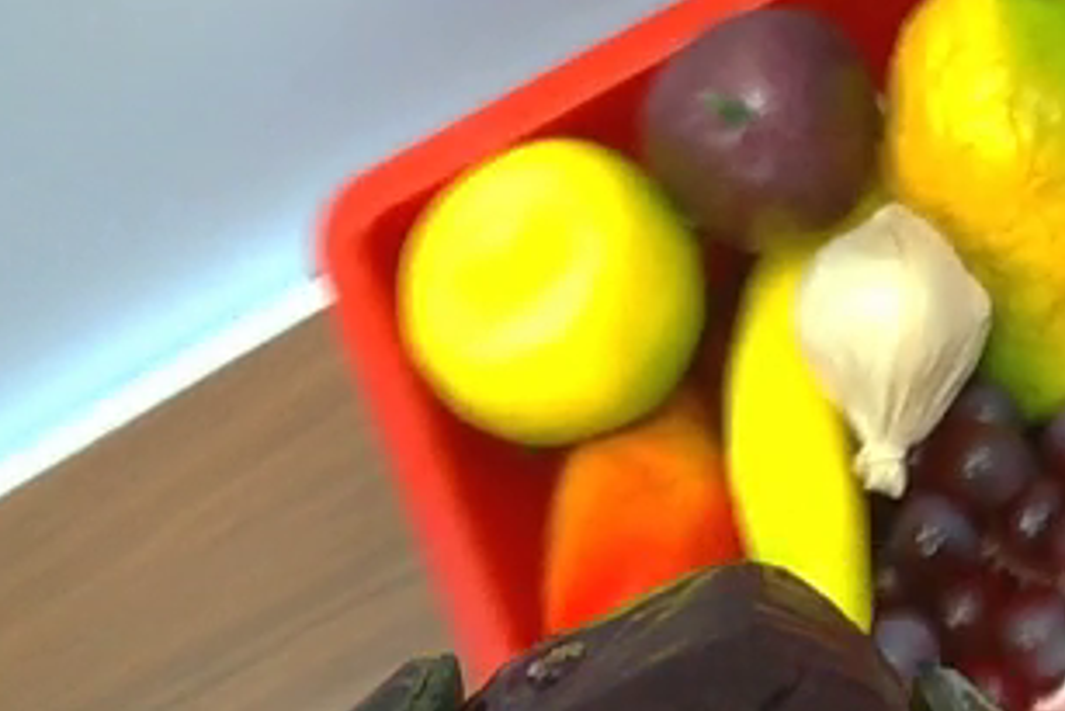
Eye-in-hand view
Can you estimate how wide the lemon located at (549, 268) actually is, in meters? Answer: 0.074 m
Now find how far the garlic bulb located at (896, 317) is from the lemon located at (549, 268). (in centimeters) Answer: 8.3 cm
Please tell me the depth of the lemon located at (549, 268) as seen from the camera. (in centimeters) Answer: 32.1 cm
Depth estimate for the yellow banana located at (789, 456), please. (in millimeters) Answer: 325 mm
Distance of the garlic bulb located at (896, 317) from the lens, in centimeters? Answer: 29.4 cm
